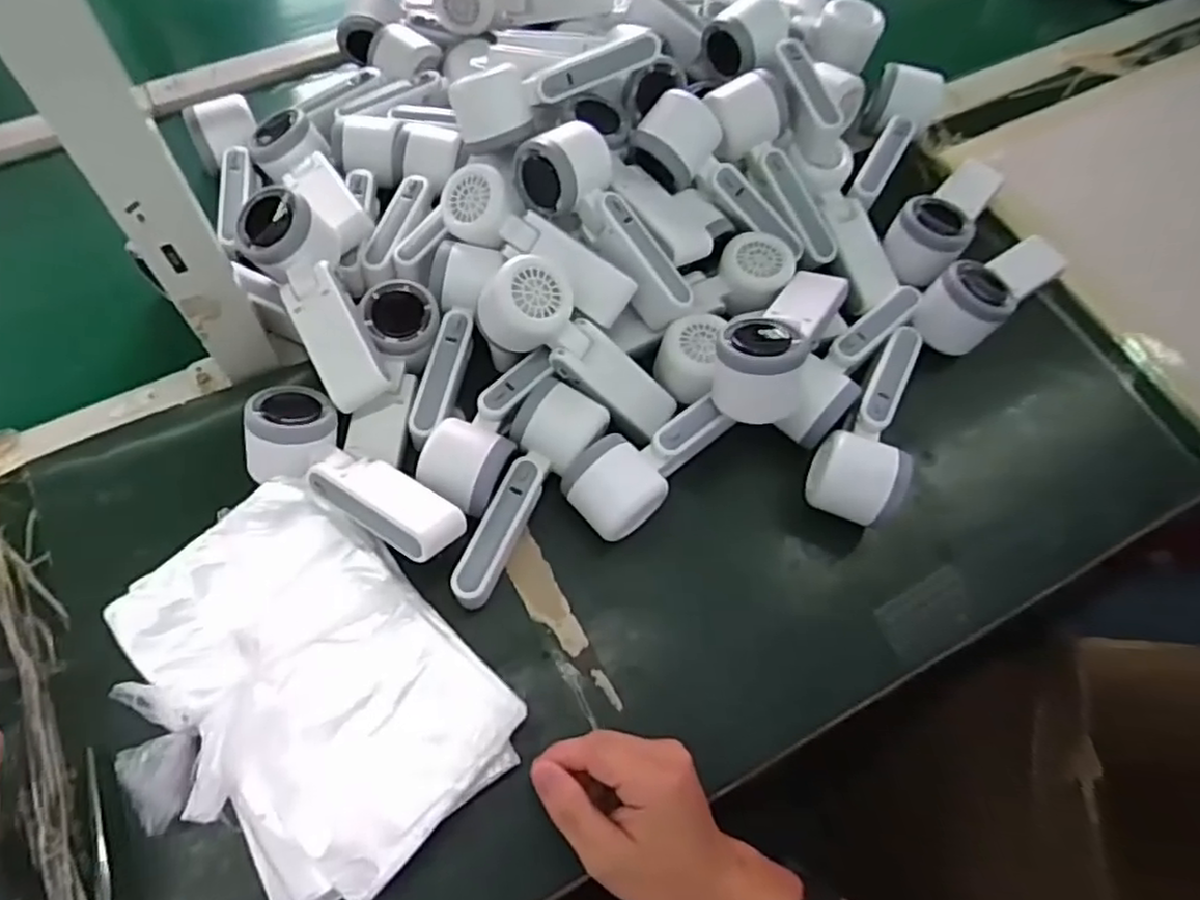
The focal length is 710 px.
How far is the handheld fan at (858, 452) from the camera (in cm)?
52.8
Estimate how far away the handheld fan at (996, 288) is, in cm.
58.3
